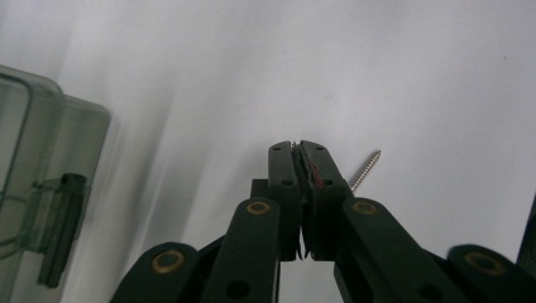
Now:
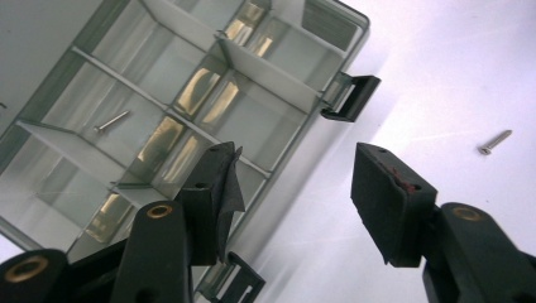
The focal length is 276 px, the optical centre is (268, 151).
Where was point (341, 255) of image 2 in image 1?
out of view
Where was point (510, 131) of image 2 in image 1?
[378, 153]
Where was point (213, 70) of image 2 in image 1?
out of view
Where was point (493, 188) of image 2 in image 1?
hidden
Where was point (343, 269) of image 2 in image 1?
out of view
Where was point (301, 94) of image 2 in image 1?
out of view
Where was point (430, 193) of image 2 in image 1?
on the gripper
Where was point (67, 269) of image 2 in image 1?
on the gripper
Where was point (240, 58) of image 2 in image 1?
out of view
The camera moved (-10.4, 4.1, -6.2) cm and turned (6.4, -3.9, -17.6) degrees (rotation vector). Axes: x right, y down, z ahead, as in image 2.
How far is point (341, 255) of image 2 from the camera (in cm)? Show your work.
Match in image 1: out of view, so can't triangulate
Depth ≈ 17.0 cm
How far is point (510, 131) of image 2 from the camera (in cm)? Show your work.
Match in image 1: (378, 153)
Lens distortion: small
With the camera's turn undone = (378, 153) rotated by (-6.4, 3.9, 17.6) degrees = (391, 222)
Disparity in x = 391 - 510 = -119 px
Pixels from centre = 391 - 268 = 123 px
Depth = (focal length * move right - pixels from centre * move ahead) / disparity = (276 * (-10.4) - 123 * (-6.2)) / (-119) = (-2870.4 - (-762.6)) / (-119) = -2107.8 / (-119) = 17.7 cm
